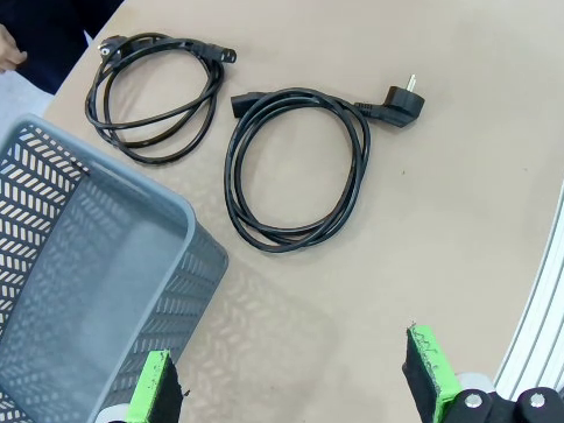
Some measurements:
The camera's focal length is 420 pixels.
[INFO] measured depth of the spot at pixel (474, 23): 0.431 m
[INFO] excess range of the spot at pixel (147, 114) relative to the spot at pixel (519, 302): 0.107 m
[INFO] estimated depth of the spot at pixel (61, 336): 0.398 m
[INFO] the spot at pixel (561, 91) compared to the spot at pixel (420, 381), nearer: The spot at pixel (420, 381)
